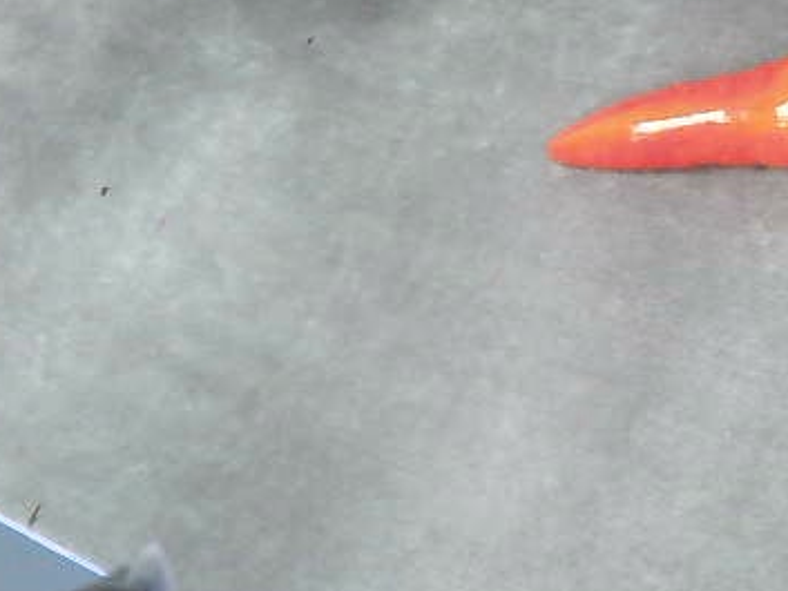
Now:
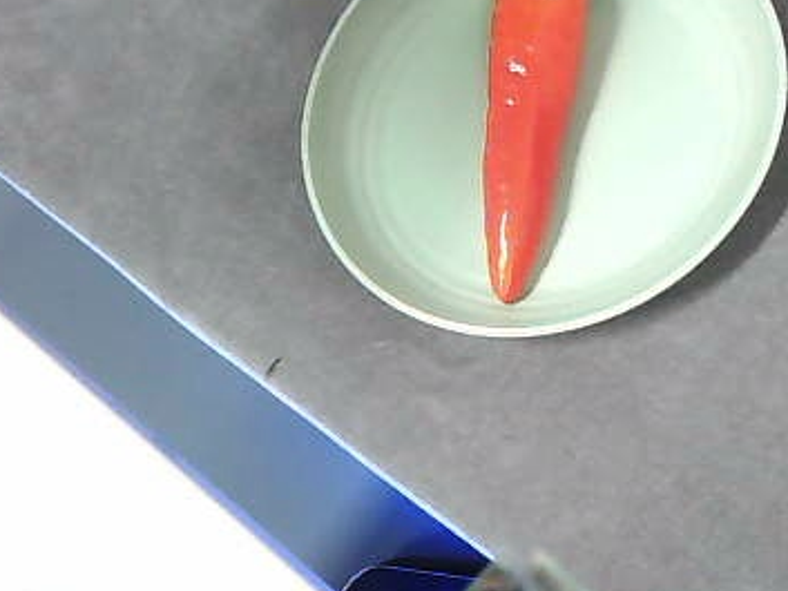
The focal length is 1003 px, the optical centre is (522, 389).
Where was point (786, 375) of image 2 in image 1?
[513, 406]
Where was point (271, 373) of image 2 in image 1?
[35, 521]
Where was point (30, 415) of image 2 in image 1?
out of view
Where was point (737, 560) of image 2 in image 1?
out of view
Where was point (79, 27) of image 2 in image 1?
out of view
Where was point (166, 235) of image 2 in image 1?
out of view
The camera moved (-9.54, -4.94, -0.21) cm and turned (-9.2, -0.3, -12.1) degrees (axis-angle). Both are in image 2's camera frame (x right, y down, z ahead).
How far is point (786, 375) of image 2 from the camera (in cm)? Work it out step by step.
Same point in image 1: (513, 406)
Lens distortion: small
With the camera's turn undone = (513, 406) rotated by (9.2, 0.3, 12.1) degrees = (532, 243)
Parallax in x = 532 - 786 = -254 px
Pixels from centre = 532 - 522 = 10 px
Depth = (focal length * move right - pixels from centre * move ahead) / parallax = (1003 * (-9.54) - 10 * (-0.21)) / (-254) = (-9568.62 - (-2.1)) / (-254) = -9566.52 / (-254) = 37.7 cm
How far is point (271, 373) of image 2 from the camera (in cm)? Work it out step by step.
Same point in image 1: (35, 521)
Lens distortion: small
With the camera's turn undone = (35, 521) rotated by (9.2, 0.3, 12.1) degrees = (42, 256)
Parallax in x = 42 - 271 = -229 px
Pixels from centre = 42 - 522 = -480 px
Depth = (focal length * move right - pixels from centre * move ahead) / parallax = (1003 * (-9.54) - (-480) * (-0.21)) / (-229) = (-9568.62 - 100.8) / (-229) = -9669.42 / (-229) = 42.2 cm
